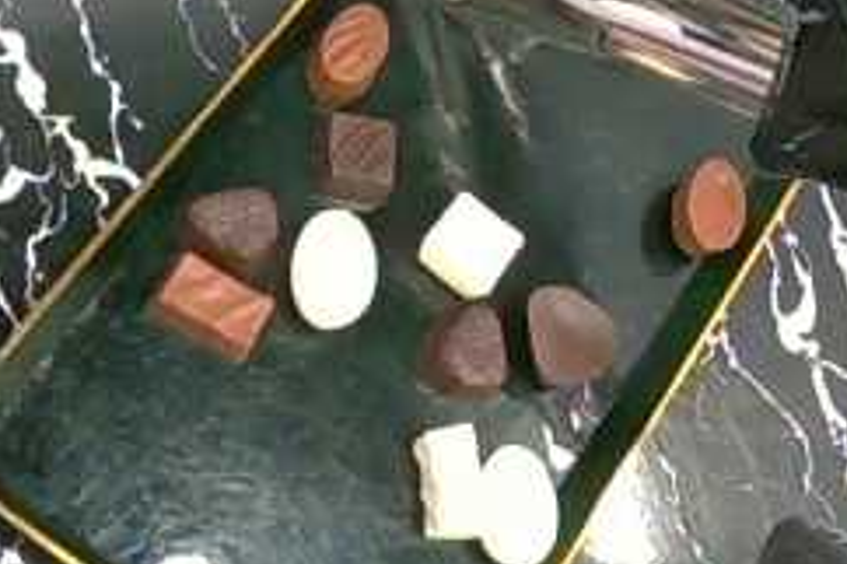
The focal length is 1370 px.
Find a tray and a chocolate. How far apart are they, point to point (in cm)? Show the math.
Tray: at (236, 502), depth ≈ 43.2 cm
Chocolate: at (204, 306), depth ≈ 42.6 cm
Offset in the image plane ≈ 6.2 cm
Depth offset = 43.2 - 42.6 = 0.6 cm
Straight-line distance = √(offset in the image plane² + depth offset²) = √(6.2² + 0.6²) = 6.2 cm
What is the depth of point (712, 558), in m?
0.49
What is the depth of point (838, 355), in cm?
52.5
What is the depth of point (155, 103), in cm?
45.6
